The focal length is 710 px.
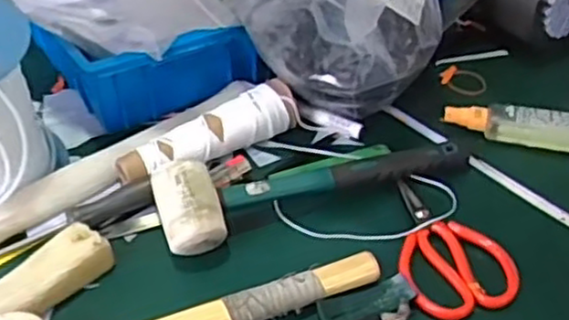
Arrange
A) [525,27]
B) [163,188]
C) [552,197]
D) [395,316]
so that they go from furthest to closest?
[525,27], [552,197], [163,188], [395,316]

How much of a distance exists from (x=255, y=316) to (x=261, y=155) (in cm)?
19.9

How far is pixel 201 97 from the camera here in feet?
2.38

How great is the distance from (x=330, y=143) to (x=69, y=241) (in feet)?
0.84

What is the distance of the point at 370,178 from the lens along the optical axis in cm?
63.2

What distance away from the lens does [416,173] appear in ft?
2.12

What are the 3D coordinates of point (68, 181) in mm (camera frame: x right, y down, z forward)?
(-180, 19, 627)

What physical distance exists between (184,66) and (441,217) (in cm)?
28.2

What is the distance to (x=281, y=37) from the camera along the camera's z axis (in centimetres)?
62.3

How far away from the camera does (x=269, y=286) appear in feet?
1.75

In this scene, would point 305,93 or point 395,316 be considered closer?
point 395,316

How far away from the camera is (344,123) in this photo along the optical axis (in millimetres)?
699

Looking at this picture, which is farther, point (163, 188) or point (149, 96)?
point (149, 96)

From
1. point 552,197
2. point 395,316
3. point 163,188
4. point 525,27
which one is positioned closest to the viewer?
point 395,316

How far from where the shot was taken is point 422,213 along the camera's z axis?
60.8 centimetres

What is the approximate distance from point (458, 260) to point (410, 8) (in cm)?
23.0

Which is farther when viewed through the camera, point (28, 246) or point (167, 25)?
point (167, 25)

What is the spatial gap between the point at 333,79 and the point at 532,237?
219 millimetres

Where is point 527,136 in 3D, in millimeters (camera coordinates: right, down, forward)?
(238, -24, 676)

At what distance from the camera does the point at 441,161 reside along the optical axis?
64.1cm

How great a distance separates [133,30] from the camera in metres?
0.68

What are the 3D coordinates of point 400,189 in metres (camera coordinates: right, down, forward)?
(0.105, 0.027, 0.635)

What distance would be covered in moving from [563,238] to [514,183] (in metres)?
0.08
